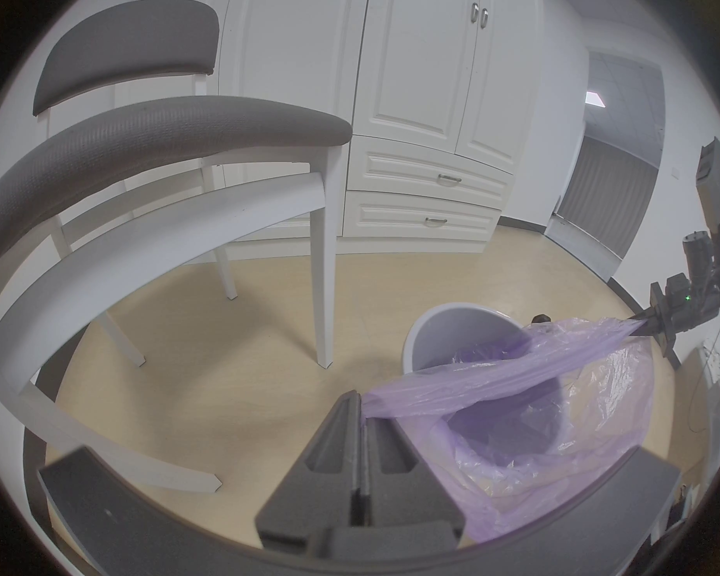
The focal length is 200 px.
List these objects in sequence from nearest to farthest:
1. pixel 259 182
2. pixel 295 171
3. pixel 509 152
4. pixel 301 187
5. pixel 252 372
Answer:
1. pixel 259 182
2. pixel 301 187
3. pixel 252 372
4. pixel 295 171
5. pixel 509 152

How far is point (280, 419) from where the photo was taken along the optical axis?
1.063 feet

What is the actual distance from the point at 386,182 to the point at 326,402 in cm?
69.1

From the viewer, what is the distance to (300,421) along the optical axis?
327 millimetres

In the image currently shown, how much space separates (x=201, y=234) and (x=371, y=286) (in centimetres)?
59.0

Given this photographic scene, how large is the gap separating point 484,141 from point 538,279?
2.592 ft

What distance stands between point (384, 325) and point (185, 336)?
0.551m

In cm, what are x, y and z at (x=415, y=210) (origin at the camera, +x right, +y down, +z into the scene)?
(22.1, -30.9, 76.3)

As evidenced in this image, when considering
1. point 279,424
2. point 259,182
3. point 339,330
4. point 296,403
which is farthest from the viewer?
point 339,330

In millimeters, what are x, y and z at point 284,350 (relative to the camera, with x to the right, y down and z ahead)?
(-178, 148, 448)

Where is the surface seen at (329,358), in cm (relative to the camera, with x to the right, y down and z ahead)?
(-6.5, 15.2, 41.5)

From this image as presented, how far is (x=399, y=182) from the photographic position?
0.669 meters

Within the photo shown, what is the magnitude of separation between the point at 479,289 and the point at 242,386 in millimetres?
849

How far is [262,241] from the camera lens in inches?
27.57

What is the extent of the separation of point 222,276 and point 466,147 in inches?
37.61

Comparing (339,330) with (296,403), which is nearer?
(296,403)

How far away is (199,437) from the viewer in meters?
0.257

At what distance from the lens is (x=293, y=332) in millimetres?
494

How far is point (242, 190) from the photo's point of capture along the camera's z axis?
12.4cm

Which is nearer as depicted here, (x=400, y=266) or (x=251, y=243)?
(x=251, y=243)

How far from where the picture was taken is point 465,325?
288 millimetres

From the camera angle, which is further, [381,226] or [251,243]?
[381,226]

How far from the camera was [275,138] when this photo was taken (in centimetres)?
10.7
